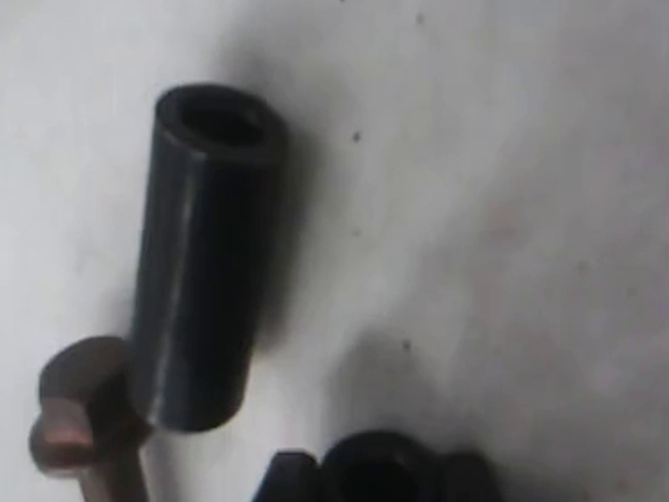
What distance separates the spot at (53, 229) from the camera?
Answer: 4.9 inches
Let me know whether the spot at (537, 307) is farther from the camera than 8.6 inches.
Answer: No
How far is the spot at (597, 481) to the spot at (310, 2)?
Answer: 2.5 inches
